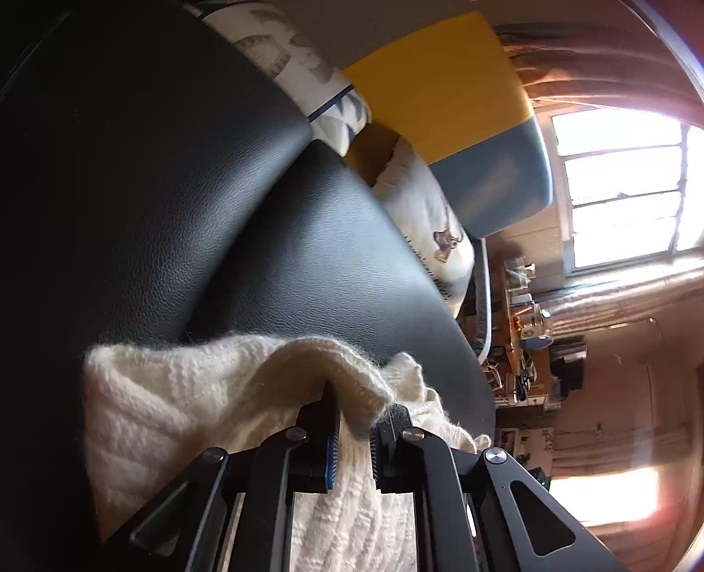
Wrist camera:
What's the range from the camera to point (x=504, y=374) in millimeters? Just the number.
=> 1574
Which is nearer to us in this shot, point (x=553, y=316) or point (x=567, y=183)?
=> point (x=567, y=183)
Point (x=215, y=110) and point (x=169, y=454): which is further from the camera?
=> point (x=215, y=110)
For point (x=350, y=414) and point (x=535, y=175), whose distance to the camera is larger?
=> point (x=535, y=175)
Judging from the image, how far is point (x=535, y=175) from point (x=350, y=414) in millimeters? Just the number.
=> 975
